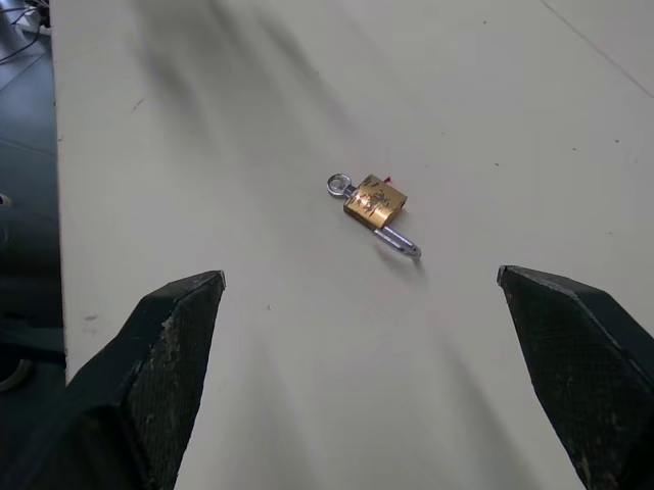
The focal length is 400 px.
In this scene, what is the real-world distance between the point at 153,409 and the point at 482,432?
138 millimetres

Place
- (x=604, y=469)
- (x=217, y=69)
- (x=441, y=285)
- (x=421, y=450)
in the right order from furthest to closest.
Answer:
1. (x=217, y=69)
2. (x=441, y=285)
3. (x=421, y=450)
4. (x=604, y=469)

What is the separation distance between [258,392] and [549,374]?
110 mm

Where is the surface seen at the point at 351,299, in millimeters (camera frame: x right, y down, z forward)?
(14, 25, 187)

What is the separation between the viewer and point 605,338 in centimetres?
6.5

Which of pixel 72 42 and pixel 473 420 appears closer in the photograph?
pixel 473 420

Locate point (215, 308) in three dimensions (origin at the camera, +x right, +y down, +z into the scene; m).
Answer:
(-0.026, 0.016, 0.098)

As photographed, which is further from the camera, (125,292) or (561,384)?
(125,292)

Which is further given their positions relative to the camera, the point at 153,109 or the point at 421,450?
the point at 153,109

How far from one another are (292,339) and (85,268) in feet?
0.34

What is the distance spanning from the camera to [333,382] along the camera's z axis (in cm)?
16.5

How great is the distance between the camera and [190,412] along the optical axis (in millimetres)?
79

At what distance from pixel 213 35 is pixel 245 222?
0.532 ft

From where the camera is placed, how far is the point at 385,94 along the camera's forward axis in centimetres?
26.5

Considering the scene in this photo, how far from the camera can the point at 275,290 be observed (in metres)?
0.18

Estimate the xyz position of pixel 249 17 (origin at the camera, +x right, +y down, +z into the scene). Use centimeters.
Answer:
(-5.3, -16.8, 29.6)

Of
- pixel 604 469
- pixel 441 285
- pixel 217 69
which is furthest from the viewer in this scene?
pixel 217 69

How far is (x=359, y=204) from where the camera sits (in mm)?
205

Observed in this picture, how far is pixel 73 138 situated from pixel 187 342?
0.20m

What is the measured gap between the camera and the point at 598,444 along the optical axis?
0.218 feet

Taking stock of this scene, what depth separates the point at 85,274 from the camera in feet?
0.61

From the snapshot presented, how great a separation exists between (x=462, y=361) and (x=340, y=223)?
0.09 metres

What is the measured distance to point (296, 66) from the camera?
27.4 cm
